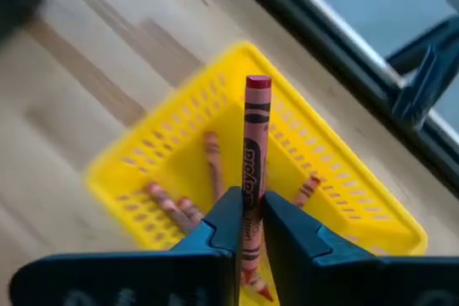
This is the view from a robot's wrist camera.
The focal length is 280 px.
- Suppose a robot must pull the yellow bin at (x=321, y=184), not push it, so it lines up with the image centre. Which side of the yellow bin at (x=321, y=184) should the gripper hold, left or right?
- Left
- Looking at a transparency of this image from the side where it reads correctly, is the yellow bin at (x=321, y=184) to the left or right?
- Right
